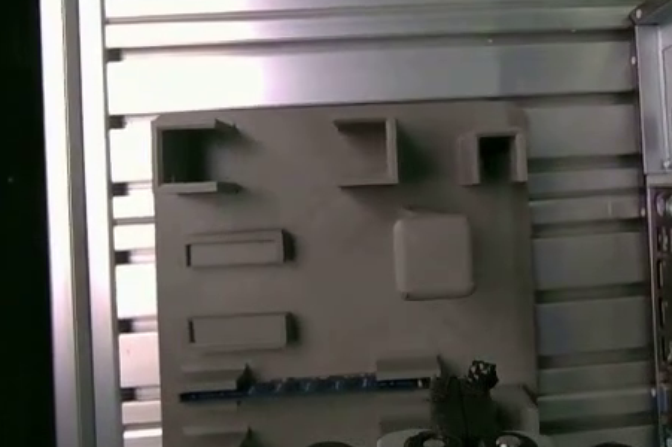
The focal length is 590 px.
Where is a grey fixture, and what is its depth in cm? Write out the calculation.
Pixel: (322, 298)
Opposite edges: (157, 295), (533, 279)
Size in pixels = √((533 − 157)² + (295 − 279)²) = 376 px
Actual size ≈ 21.9 cm
Depth = focal length × actual size / size in pixels = 590 × 21.9 / 376 = 34.4 cm
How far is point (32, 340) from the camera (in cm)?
107.3
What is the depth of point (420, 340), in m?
0.345
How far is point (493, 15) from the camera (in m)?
0.361
